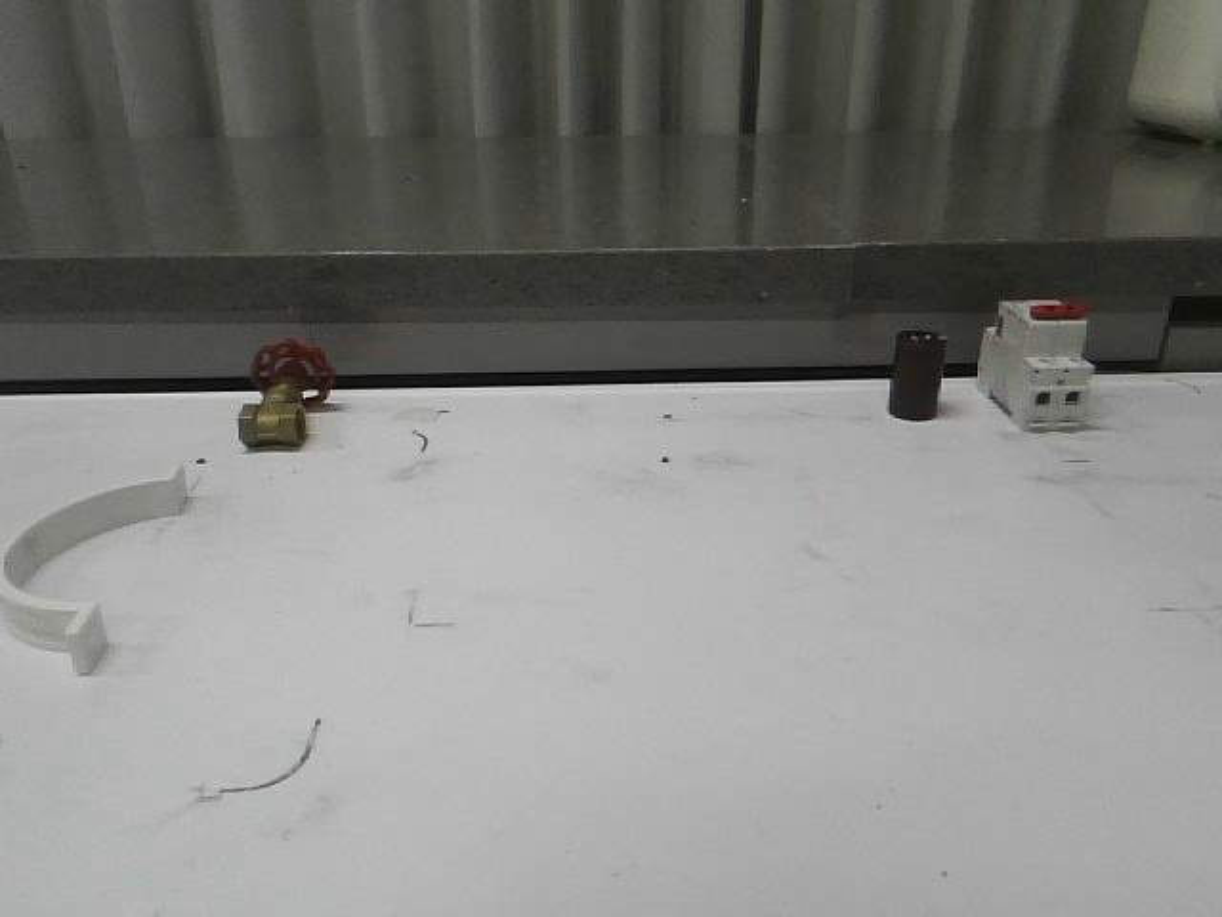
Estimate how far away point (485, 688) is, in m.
0.364
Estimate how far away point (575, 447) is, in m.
0.569
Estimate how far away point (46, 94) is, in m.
1.210
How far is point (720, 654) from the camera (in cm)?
38.3
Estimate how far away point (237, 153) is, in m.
1.254
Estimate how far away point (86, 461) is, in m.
0.559
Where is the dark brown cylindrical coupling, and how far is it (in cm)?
(915, 377), 57.7 cm
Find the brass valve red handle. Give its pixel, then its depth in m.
(287, 369), 0.600 m
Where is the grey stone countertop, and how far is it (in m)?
(96, 228), 1.289 m
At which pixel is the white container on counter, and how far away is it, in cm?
(1177, 73), 101.2 cm
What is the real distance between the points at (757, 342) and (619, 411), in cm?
11.5
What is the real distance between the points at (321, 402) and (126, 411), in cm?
13.5
